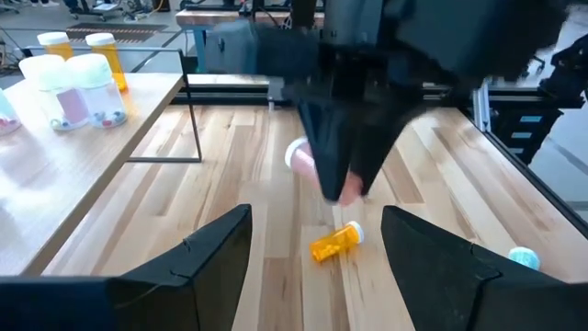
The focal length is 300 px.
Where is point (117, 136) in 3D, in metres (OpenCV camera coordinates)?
(-0.168, -0.029, 0.278)

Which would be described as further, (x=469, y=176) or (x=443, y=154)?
(x=443, y=154)

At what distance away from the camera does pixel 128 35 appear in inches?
144.73

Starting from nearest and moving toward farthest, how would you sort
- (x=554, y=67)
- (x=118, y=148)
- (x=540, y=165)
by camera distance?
(x=118, y=148) < (x=554, y=67) < (x=540, y=165)

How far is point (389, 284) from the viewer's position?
1.059ft

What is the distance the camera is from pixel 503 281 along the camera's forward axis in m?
0.057

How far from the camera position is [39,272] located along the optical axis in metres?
0.174

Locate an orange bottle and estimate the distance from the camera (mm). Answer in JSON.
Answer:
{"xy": [335, 243], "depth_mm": 346}

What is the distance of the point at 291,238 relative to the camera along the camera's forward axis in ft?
1.213

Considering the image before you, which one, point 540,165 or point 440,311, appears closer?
point 440,311

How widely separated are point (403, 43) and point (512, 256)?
1.034ft

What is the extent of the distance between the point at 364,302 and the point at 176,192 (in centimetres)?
29.3

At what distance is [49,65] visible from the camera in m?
0.253

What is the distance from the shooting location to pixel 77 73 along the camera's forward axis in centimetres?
25.8

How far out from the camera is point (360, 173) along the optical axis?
0.212m

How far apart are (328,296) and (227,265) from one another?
26.5 cm

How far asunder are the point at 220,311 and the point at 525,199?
504 millimetres

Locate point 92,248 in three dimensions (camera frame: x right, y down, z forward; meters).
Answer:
(-0.243, 0.096, 0.351)
